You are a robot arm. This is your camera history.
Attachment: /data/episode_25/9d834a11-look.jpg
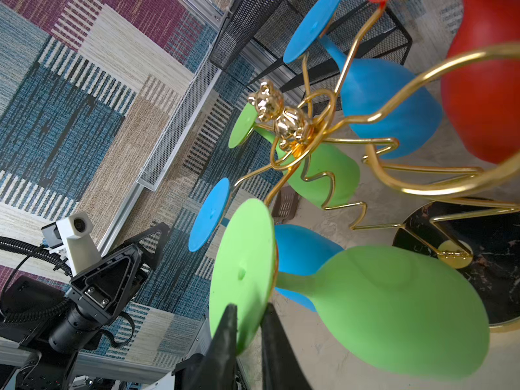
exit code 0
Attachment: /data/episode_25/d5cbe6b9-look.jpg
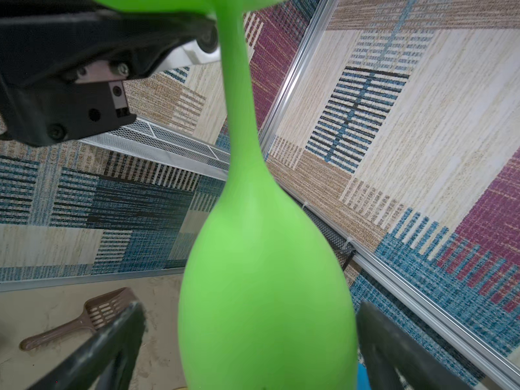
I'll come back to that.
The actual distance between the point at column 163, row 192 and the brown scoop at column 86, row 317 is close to 31.0 cm.
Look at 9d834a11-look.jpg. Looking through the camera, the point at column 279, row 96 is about 15.3 cm away.
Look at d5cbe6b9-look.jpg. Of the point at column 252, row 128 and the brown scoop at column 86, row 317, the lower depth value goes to the point at column 252, row 128.
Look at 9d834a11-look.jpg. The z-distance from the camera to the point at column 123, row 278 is 27.5 cm.
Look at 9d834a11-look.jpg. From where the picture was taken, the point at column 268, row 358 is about 6.8 cm away.
